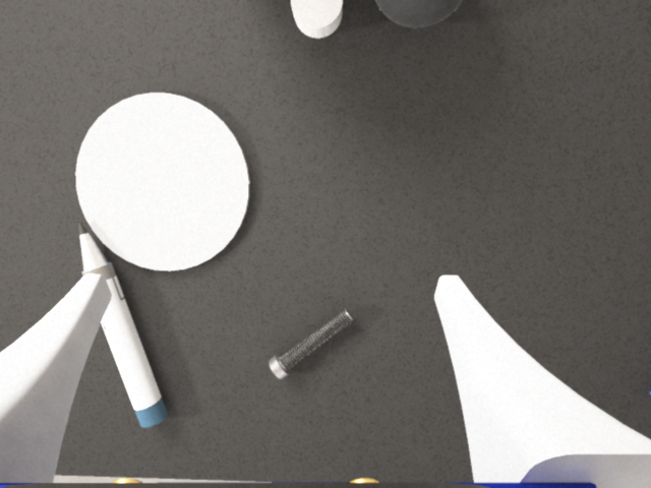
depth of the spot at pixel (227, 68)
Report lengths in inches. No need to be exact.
9 inches

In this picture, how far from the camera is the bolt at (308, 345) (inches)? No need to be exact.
9 inches

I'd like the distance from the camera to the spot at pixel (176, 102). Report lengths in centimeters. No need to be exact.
22 centimeters

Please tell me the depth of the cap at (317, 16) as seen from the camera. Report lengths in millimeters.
202 millimeters

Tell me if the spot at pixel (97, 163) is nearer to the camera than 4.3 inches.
no

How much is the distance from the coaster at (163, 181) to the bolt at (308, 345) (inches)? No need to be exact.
4 inches

